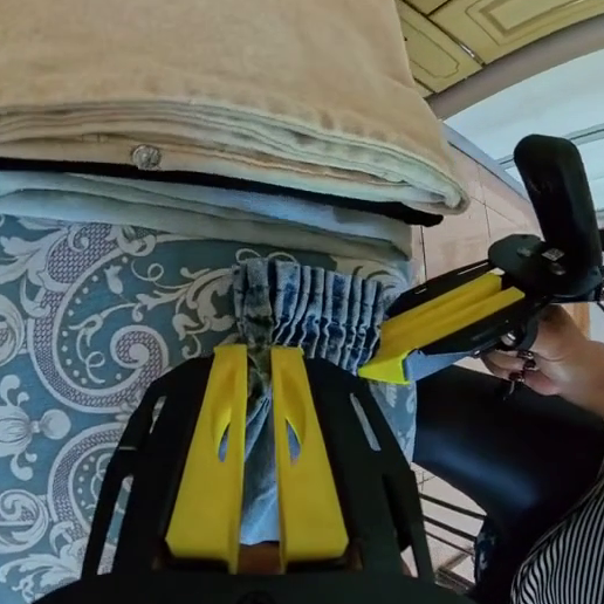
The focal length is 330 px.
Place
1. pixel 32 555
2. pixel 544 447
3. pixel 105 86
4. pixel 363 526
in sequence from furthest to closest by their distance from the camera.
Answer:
1. pixel 544 447
2. pixel 32 555
3. pixel 105 86
4. pixel 363 526

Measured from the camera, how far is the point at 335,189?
0.751 ft

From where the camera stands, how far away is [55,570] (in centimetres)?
15.9

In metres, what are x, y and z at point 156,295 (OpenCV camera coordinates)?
(-0.115, -0.008, 0.246)

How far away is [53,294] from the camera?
0.666 ft

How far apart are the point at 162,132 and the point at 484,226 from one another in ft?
7.700

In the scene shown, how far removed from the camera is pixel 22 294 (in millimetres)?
190

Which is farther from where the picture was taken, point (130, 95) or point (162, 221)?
point (162, 221)

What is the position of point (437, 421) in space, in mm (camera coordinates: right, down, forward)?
(217, 179, 472)

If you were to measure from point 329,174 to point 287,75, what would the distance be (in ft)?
0.235

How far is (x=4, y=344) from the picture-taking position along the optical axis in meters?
0.177

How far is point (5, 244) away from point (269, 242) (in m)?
0.226

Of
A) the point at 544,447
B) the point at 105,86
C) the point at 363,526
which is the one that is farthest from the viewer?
the point at 544,447

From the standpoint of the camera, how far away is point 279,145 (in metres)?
0.189

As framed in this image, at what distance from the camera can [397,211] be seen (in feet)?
1.029

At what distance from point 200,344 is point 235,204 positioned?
118 mm

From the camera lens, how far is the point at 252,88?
0.537 ft

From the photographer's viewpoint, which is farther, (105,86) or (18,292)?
(18,292)

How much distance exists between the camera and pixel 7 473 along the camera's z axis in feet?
0.524

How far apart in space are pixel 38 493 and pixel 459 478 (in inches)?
22.77

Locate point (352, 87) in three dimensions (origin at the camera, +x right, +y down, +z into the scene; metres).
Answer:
(0.045, -0.172, 0.237)

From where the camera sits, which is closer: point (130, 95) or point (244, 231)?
point (130, 95)

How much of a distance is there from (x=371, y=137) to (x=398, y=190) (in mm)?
56
